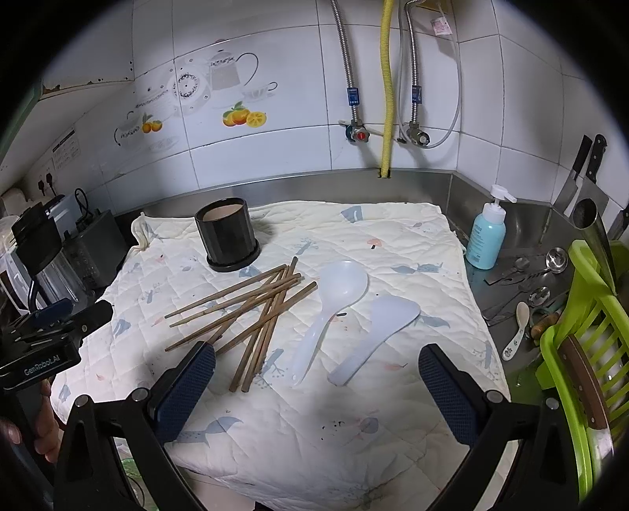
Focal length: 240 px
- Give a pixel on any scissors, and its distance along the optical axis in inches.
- No scissors in this image.
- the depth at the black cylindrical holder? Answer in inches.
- 15.2 inches.
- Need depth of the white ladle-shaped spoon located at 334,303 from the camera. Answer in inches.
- 13.0 inches.
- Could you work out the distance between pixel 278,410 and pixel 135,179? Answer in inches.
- 25.6 inches.
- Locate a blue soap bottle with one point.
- 488,236
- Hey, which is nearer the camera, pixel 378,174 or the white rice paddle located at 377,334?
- The white rice paddle located at 377,334.
